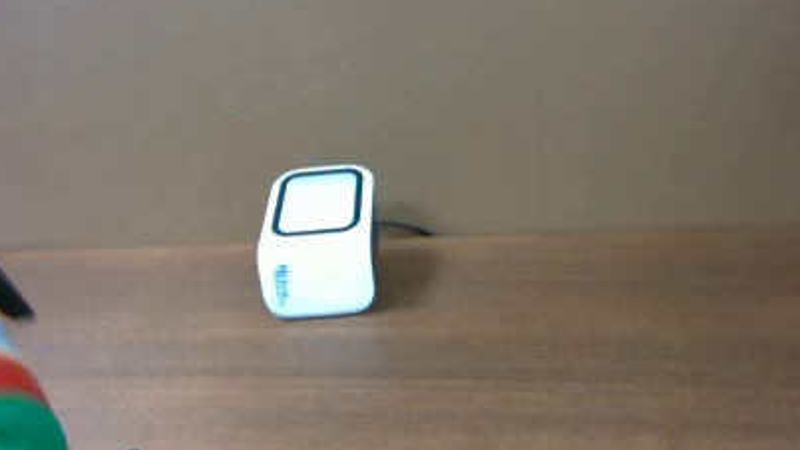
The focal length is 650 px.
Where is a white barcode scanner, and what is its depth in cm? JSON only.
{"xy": [319, 237], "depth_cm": 50.8}
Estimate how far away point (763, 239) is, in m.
0.582
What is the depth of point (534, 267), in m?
0.569
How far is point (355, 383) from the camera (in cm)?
43.7
